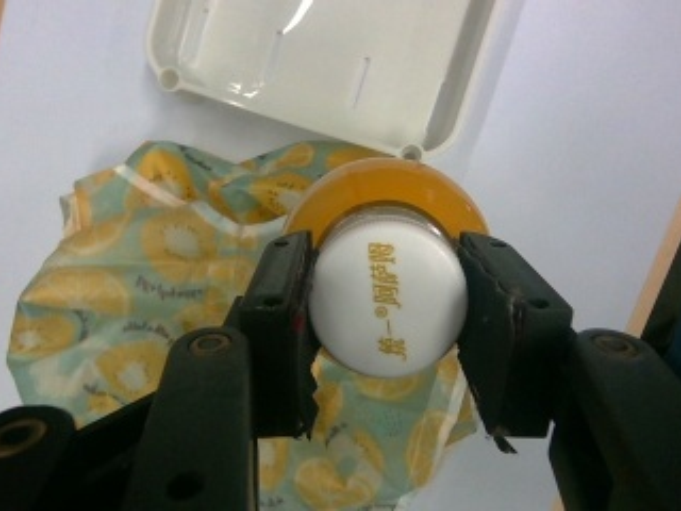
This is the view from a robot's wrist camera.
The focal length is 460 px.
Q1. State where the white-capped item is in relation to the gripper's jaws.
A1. It is between the two jaws of the gripper.

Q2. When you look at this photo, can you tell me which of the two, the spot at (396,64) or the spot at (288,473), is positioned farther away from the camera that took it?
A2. The spot at (396,64)

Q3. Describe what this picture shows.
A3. A dark two-fingered gripper holds a white-capped bottle with an amber-orange body above a crumpled fruit-patterned sheet, with a white tray nearby on a pale surface.

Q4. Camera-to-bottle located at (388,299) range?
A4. 0.091 metres

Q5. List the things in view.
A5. A white-capped bottle, a crumpled fruit-patterned sheet, a white plastic tray, dark gripper jaws and a pale tabletop.

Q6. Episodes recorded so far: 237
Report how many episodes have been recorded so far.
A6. 237 episodes

